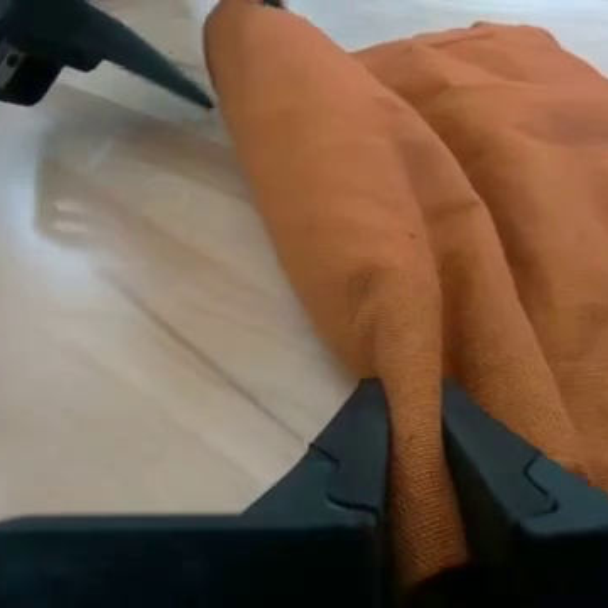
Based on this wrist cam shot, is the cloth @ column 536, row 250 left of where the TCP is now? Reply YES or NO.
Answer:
NO
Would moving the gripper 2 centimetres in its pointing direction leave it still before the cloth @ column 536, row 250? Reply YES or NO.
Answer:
YES
